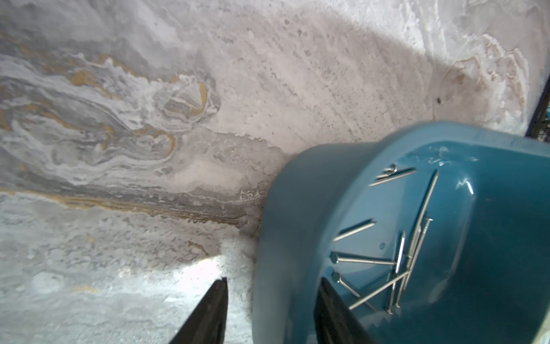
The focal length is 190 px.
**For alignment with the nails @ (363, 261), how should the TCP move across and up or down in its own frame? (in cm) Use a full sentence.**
It's 7.2 cm to the right and 3.7 cm down in the gripper's frame.

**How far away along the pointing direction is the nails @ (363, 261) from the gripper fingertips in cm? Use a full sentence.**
The forward offset of the nails @ (363, 261) from the gripper's fingertips along the gripper's axis is 4.4 cm.

